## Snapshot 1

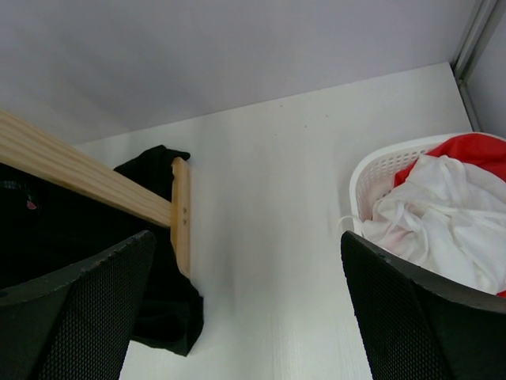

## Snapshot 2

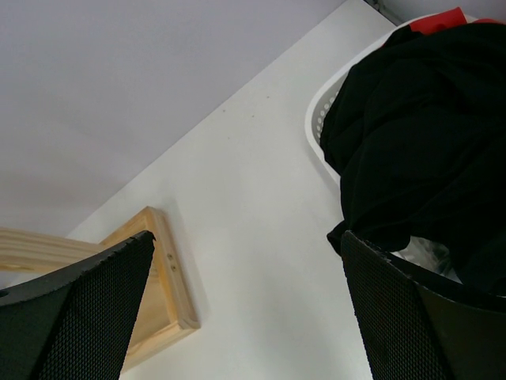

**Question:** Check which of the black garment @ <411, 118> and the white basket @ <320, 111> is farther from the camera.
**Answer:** The white basket is further.

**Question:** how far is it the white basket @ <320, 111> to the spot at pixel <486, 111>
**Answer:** About 8.0 in apart.

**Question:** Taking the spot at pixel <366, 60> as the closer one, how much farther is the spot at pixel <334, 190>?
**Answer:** by 3.7 in

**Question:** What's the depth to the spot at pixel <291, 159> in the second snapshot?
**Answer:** The depth is 20.7 in.

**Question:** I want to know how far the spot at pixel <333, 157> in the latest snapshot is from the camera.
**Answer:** Close to 15.1 in.

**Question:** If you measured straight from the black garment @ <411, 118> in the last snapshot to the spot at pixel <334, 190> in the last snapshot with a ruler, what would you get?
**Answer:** ~7.7 in

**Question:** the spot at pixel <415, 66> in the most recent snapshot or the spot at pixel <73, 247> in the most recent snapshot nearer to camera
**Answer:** The spot at pixel <415, 66> in the most recent snapshot is nearer the lens.

